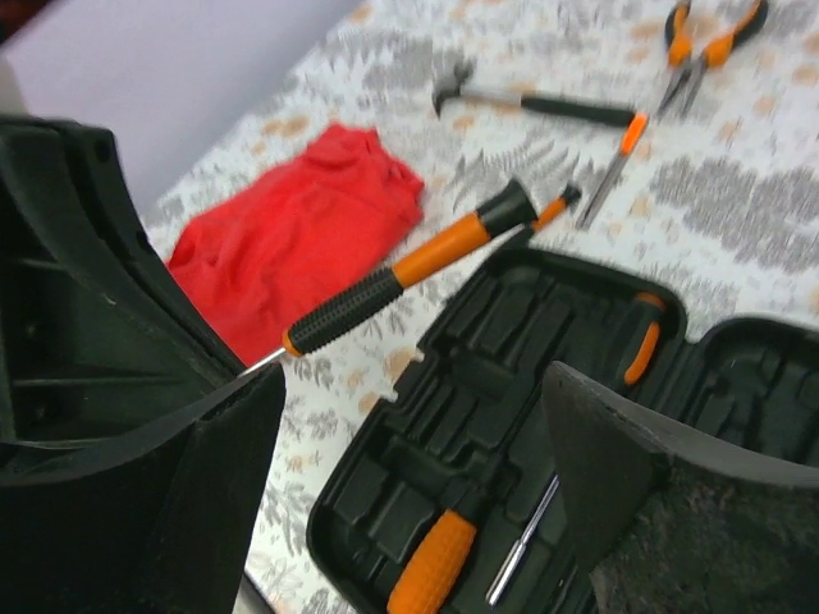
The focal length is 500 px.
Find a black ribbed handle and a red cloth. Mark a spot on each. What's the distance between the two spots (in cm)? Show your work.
Black ribbed handle: pixel (379, 288), depth: about 16.0 cm
Red cloth: pixel (283, 246), depth: about 45.8 cm
Gap in the image plane: about 12.1 cm
Depth gap = 45.8 - 16.0 = 29.8 cm
Straight-line distance = sqrt(gap in the image plane^2 + depth gap^2) = sqrt(12.1^2 + 29.8^2) = 32.2 cm
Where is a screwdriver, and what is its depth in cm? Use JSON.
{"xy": [509, 210], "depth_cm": 15.0}
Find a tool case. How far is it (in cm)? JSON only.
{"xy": [465, 418], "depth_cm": 31.4}
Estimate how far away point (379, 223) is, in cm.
42.8
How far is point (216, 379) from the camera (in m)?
0.171
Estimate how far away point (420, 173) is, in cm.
49.0
